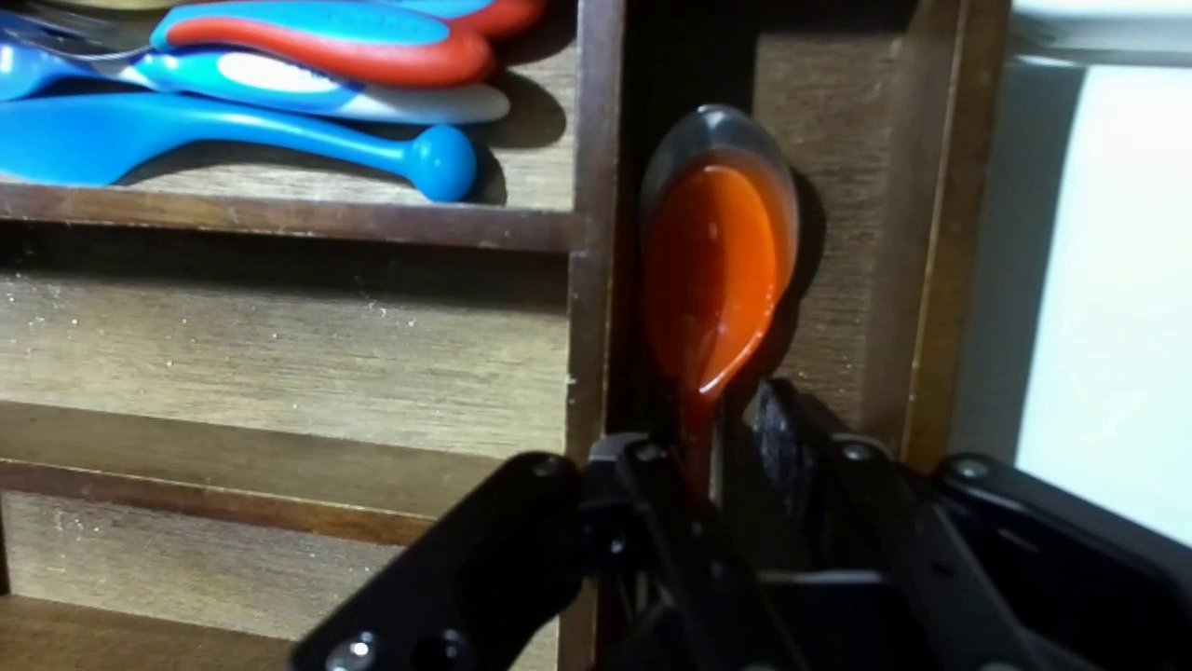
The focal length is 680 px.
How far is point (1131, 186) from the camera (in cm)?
16.6
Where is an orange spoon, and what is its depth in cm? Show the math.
Location: (722, 220)
Edges: (643, 299), (779, 299)
Size in the image = 779 - 643 = 136 px
Actual size ~ 3.3 cm
Distance = focal length * actual size / size in the image = 680 * 3.3 / 136 = 16.5 cm
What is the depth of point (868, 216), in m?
0.171
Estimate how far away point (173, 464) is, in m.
0.179
